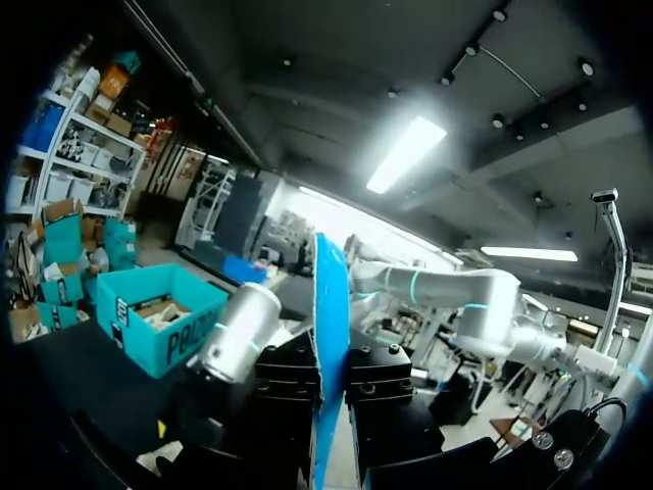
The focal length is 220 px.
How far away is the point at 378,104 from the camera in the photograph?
2245mm

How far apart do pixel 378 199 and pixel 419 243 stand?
4.805 ft

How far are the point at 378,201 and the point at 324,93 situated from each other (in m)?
2.87

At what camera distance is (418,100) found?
185.1cm

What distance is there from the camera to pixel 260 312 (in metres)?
0.37

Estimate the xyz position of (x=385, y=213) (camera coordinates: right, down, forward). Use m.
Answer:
(1.210, -0.855, 4.818)

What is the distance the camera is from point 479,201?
295.2cm

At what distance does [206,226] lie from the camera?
3.83 metres

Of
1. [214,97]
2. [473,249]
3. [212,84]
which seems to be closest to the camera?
[212,84]

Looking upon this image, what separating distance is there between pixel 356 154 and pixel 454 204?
2.07 m

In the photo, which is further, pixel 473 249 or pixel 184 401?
pixel 473 249

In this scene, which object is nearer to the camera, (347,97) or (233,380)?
(233,380)

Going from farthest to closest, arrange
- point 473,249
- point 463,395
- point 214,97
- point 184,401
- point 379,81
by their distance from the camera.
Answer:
point 473,249
point 214,97
point 379,81
point 463,395
point 184,401

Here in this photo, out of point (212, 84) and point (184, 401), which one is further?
point (212, 84)

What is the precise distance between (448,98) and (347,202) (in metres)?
3.42

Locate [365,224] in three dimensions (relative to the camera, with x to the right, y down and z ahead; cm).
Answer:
(76.5, -62.1, 490.8)

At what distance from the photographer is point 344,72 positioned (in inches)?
75.87

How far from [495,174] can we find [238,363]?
283.4 centimetres

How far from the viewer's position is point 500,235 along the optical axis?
3.48m

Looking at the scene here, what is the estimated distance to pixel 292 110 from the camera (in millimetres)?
3106

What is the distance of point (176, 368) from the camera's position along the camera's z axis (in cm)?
41.4

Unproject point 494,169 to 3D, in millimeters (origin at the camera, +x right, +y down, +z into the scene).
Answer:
(1849, -927, 1824)

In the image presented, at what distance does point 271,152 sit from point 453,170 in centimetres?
385.1
